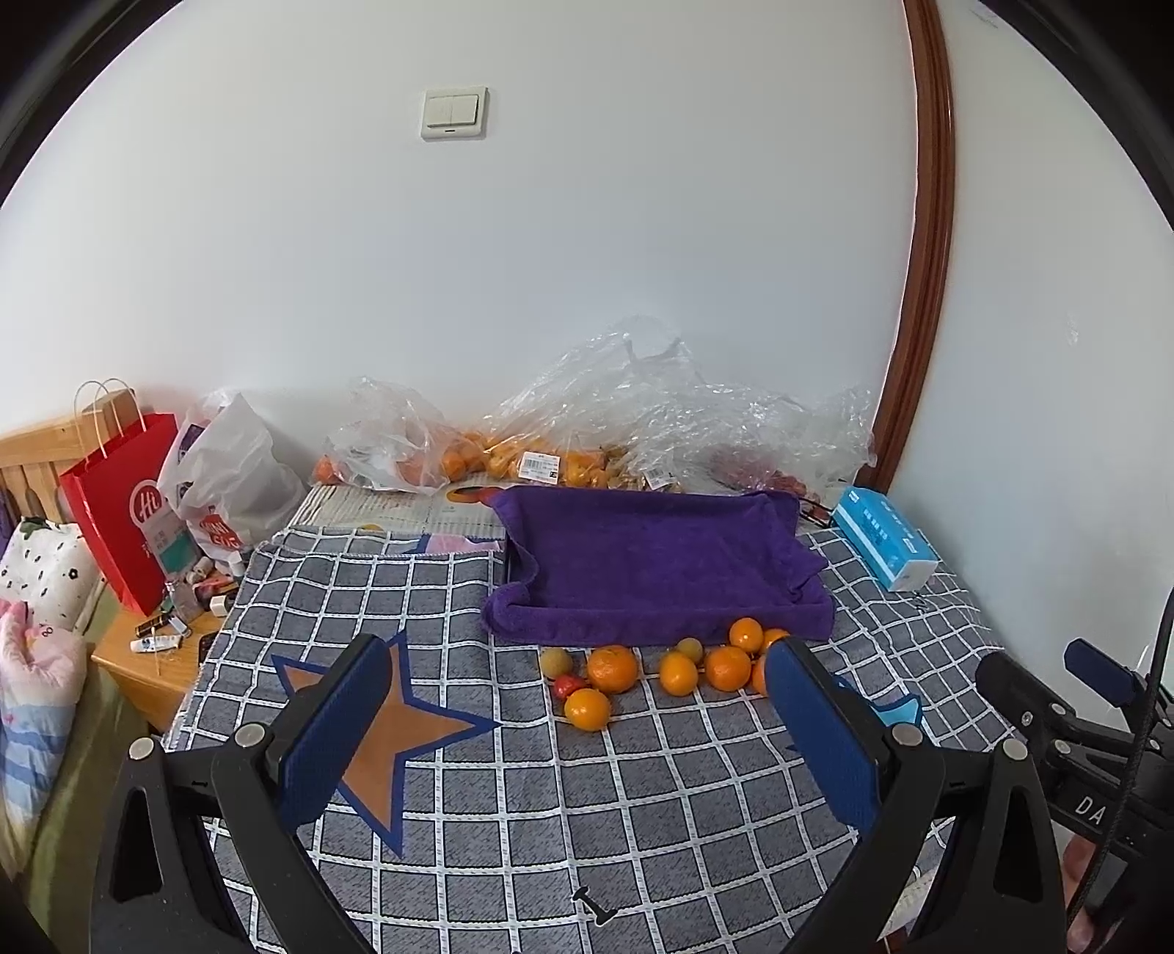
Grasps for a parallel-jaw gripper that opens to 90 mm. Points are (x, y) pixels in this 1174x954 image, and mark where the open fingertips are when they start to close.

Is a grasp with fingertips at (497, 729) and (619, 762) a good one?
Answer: No

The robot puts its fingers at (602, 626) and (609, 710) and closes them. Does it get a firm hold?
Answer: No

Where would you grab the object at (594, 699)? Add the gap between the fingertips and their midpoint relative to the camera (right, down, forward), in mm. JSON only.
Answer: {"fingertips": [[542, 694], [649, 680]], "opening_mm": 87, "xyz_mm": [14, 139, 335]}

